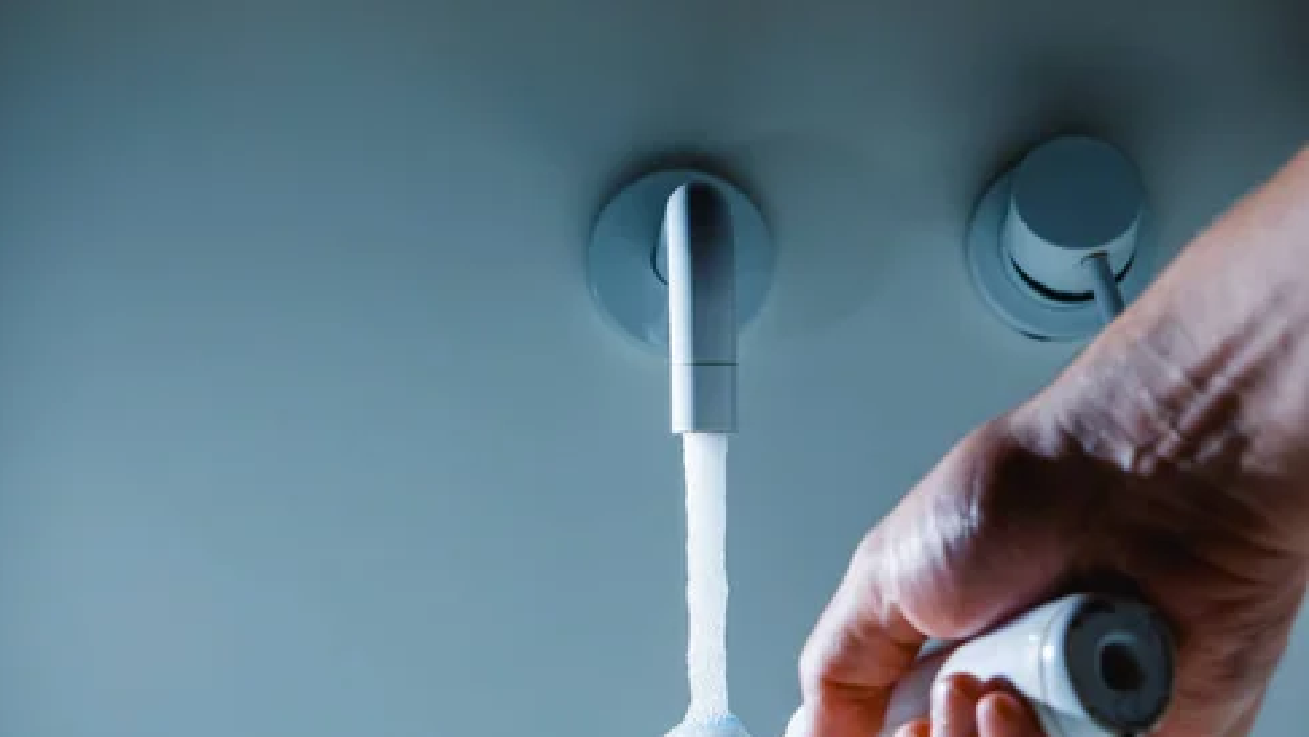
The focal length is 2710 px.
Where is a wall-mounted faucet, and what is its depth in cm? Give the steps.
Pixel: (684, 283)
Edges: (662, 173), (713, 431)
Size in the image = √((713 − 662)² + (431 − 173)²) = 263 px
Physical size ≈ 8.3 cm
Distance from the camera = focal length × physical size ÷ size in the image = 2710 × 8.3 ÷ 263 = 85.5 cm
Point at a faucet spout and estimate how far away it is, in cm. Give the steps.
Pixel: (700, 307)
Edges: (694, 184), (705, 431)
Size in the image = √((705 − 694)² + (431 − 184)²) = 247 px
Physical size ≈ 7.7 cm
Distance from the camera = focal length × physical size ÷ size in the image = 2710 × 7.7 ÷ 247 = 84.5 cm
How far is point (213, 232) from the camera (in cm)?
93.9
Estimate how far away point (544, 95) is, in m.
0.933
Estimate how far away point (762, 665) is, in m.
0.931
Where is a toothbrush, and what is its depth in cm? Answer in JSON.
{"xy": [1044, 665], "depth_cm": 60.6}
